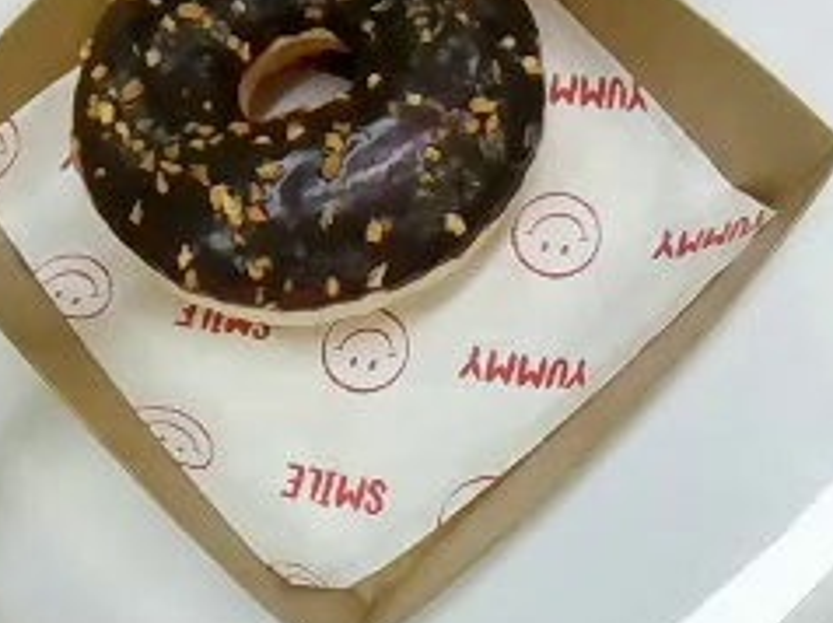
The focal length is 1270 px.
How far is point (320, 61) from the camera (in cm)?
24.0
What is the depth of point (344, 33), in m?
0.235
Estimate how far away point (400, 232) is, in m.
0.225
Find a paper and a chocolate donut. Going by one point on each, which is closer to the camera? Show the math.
Paper: at (348, 432), depth: about 25.0 cm
Chocolate donut: at (320, 211), depth: about 22.5 cm
Compare the depths: 22.5 < 25.0
Closer to the camera: chocolate donut
